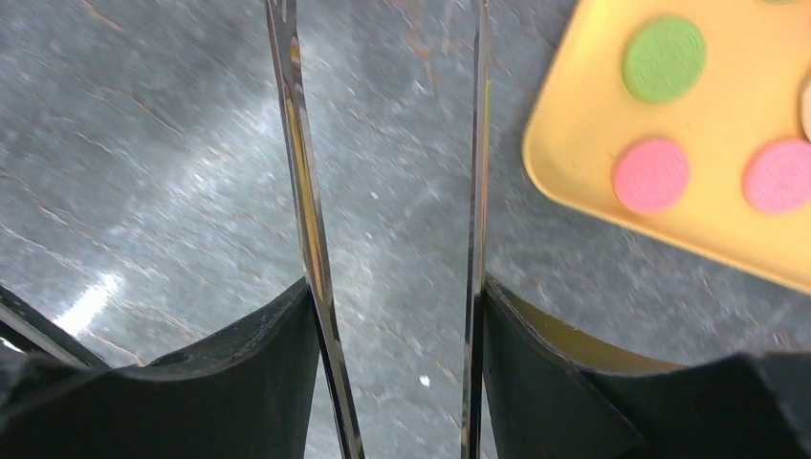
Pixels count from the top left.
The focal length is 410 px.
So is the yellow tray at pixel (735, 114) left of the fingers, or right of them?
right

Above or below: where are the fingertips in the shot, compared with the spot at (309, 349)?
above

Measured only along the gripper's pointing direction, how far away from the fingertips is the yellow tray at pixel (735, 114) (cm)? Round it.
12 cm

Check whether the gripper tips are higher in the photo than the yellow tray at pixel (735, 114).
no

